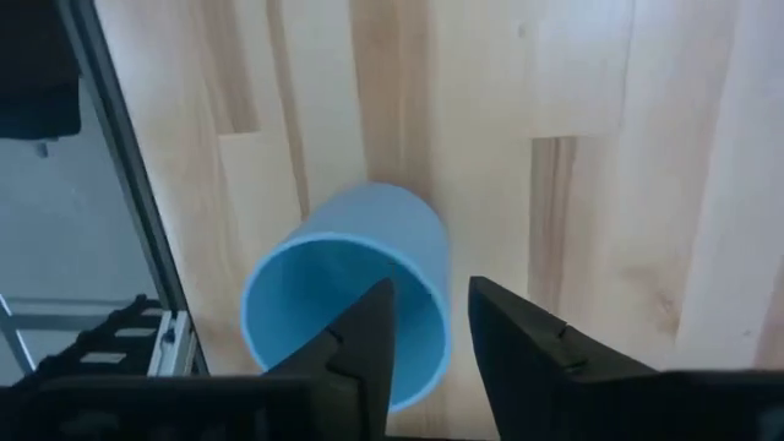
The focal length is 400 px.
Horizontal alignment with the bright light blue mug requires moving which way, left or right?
Compared with the jaws, the bright light blue mug is off to the left.
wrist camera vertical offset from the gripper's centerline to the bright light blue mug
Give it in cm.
In the wrist view, the vertical jog that puts the tool tip in line with the bright light blue mug is 0.3cm up.
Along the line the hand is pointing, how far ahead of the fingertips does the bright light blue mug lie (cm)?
For the fingertips to be even with the bright light blue mug, the arm must advance 3.0cm.
